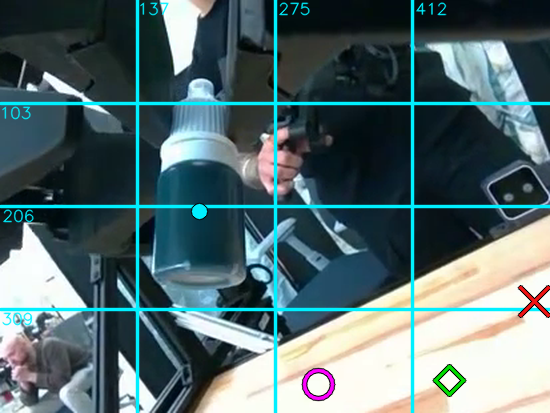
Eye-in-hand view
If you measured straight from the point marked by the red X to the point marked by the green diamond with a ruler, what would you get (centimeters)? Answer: As the crow flies, the point marked by the red X to the point marked by the green diamond is 8.7 cm.
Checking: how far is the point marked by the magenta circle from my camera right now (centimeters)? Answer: The point marked by the magenta circle is at a depth of 40.6 cm.
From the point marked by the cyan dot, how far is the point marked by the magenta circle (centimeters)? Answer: A string stretched from the point marked by the cyan dot to the point marked by the magenta circle would measure 36.5 cm.
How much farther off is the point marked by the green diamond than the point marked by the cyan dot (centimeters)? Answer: The additional distance from the camera to the point marked by the green diamond, beyond the point marked by the cyan dot, is 22.3 cm.
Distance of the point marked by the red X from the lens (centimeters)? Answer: Looking through the camera, the point marked by the red X is about 32.9 cm away.
